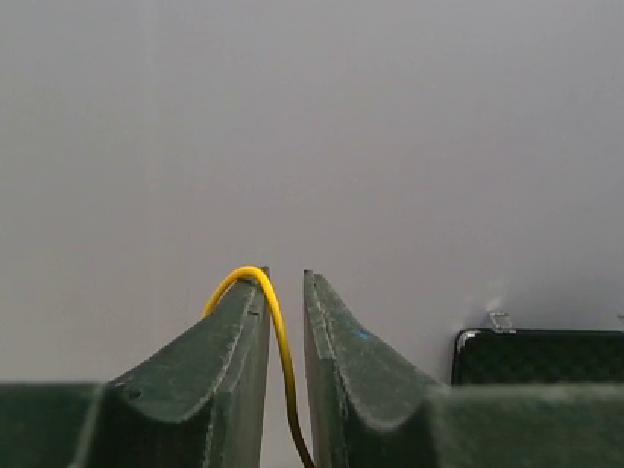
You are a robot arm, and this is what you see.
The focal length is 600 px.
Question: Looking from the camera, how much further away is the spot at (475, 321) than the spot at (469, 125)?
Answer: 0.123 m

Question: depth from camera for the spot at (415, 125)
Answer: 0.661 m

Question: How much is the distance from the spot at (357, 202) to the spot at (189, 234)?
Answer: 0.193 m

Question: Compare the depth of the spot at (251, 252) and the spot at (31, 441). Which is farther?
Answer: the spot at (251, 252)

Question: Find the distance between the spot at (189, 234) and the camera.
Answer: 0.646 m

